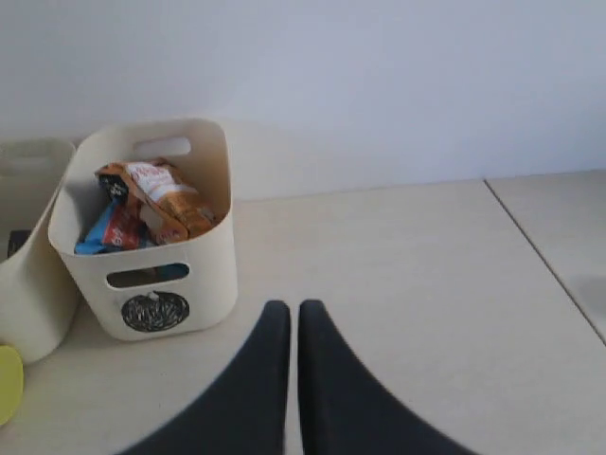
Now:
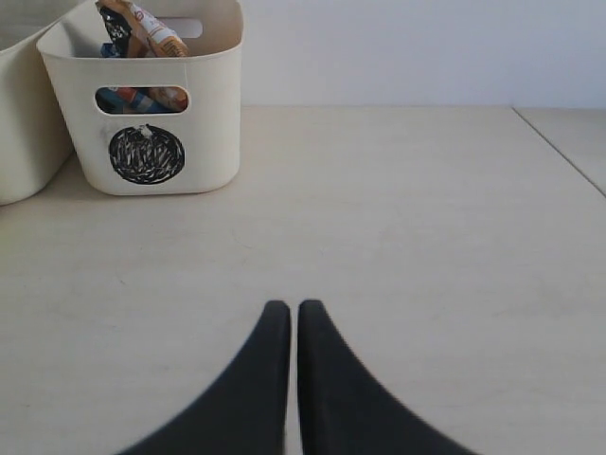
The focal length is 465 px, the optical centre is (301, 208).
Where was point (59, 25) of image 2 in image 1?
[62, 191]
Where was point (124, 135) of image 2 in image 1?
[134, 301]
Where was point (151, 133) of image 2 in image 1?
[157, 296]
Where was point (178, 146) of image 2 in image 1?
[182, 301]
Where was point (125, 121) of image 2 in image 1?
[134, 292]
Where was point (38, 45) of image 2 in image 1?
[50, 238]
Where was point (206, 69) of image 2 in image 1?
[203, 246]
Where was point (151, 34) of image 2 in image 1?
[148, 194]
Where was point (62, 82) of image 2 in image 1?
[76, 271]
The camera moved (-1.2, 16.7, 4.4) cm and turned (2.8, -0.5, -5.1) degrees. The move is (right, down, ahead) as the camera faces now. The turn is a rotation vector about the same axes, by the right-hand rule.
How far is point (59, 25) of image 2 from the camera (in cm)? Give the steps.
Match in image 1: (62, 191)
Lens distortion: small
Corrected for the turn = (62, 191) rotated by (-2.8, 0.5, 5.1) degrees = (69, 193)
Parallax in y = 193 - 25 = 168 px
Pixels from centre = 193 - 208 = -15 px
Depth = (focal length * move down - pixels from centre * move ahead) / parallax = (465 * 16.7 - (-15) * 4.4) / 168 = (7765.5 - (-66)) / 168 = 7831.5 / 168 = 46.6 cm
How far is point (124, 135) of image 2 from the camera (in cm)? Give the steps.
Match in image 1: (134, 301)
Lens distortion: small
Corrected for the turn = (134, 301) rotated by (-2.8, 0.5, 5.1) degrees = (128, 309)
Parallax in y = 309 - 135 = 174 px
Pixels from centre = 309 - 208 = 101 px
Depth = (focal length * move down - pixels from centre * move ahead) / parallax = (465 * 16.7 - 101 * 4.4) / 174 = (7765.5 - 444.4) / 174 = 7321.1 / 174 = 42.1 cm
